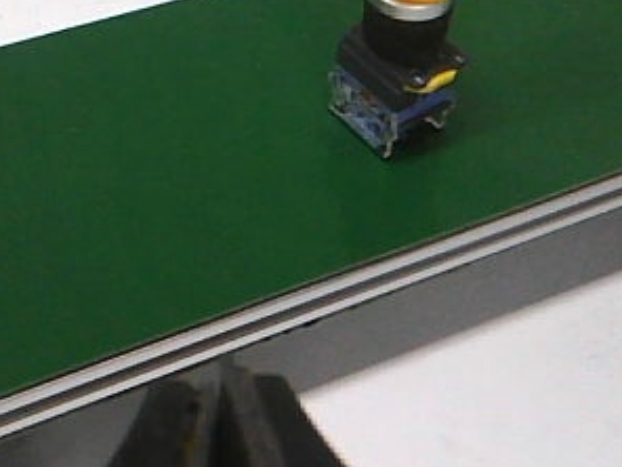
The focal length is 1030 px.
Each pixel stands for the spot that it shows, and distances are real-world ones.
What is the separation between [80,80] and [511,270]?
18.6 cm

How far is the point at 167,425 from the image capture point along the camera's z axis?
0.344ft

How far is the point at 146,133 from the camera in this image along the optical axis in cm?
36.9

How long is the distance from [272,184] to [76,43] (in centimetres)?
10.3

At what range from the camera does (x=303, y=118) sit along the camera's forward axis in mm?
378

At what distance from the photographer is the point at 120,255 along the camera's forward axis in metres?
0.334

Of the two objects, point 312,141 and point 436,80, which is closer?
point 436,80

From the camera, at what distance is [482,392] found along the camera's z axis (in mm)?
392

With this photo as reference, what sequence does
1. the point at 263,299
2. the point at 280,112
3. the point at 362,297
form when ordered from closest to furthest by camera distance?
1. the point at 263,299
2. the point at 362,297
3. the point at 280,112

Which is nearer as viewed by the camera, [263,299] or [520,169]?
[263,299]

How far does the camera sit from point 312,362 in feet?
1.293

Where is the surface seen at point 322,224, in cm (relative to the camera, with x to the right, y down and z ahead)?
(0.4, -0.3, 34.8)

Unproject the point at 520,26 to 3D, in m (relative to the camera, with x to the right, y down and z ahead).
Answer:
(0.082, -0.081, 0.414)

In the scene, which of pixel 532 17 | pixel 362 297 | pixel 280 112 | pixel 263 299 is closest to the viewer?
pixel 263 299

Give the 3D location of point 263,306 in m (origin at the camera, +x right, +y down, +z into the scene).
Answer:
(-0.015, 0.023, 0.330)

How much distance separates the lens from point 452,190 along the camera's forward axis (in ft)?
1.183

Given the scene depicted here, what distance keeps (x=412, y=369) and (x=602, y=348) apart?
7.3cm

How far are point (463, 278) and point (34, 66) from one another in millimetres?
188

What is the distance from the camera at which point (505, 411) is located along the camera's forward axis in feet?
1.274

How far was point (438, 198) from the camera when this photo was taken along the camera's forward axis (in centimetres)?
35.8

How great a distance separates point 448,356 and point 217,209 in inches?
4.43

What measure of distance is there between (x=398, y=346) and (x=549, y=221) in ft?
0.246

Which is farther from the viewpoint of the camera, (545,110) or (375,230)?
(545,110)
